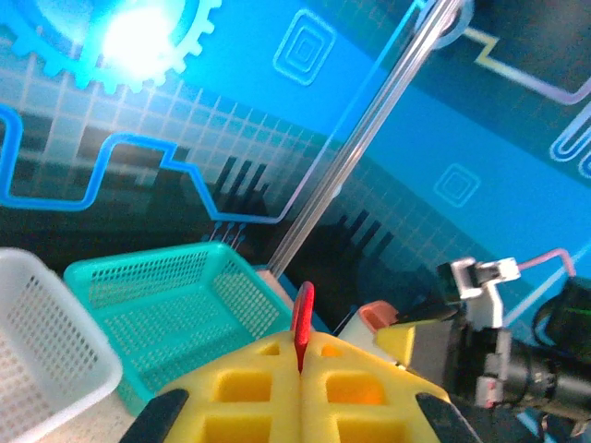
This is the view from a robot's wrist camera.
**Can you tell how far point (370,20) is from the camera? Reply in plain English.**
Estimated at 0.698m.

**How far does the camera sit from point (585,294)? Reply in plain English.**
It's about 0.299m away.

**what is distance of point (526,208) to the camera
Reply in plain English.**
The camera is 0.670m from point (526,208).

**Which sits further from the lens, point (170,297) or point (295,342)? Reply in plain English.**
Point (170,297) is deeper.

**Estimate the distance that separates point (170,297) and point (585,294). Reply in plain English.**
The distance is about 0.664m.

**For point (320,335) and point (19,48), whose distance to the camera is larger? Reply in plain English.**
The farther one is point (19,48).

